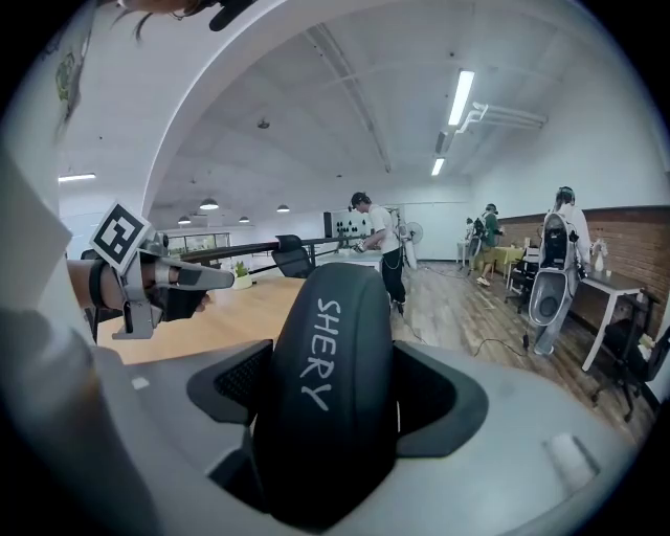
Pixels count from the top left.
Of pixel [456, 165] and pixel [253, 287], the lower depth value goes to pixel [253, 287].
When pixel [219, 310] and pixel [284, 142] are compared by distance to the camera, the closer is pixel [219, 310].
Relative to pixel [403, 295], pixel [440, 251] is further back by 2.9 m.
Pixel [217, 183] appears at a camera distance of 4.3 m.
Pixel [403, 295] and pixel [456, 165] sit about 4.8 m from each other.
Measured in 3D, the distance from pixel [284, 142] to pixel [440, 251] is 5.9 m.
